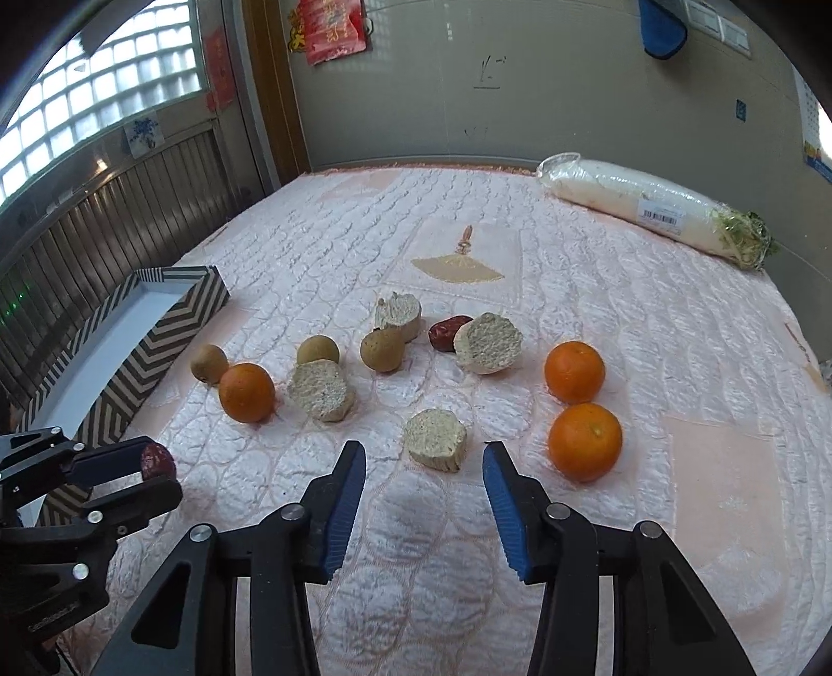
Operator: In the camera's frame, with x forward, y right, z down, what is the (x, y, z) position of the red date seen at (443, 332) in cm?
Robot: (17.7, 1.4, -2.1)
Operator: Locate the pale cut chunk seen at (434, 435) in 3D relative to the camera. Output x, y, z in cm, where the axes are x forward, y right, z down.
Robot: (13.3, 0.7, 2.8)
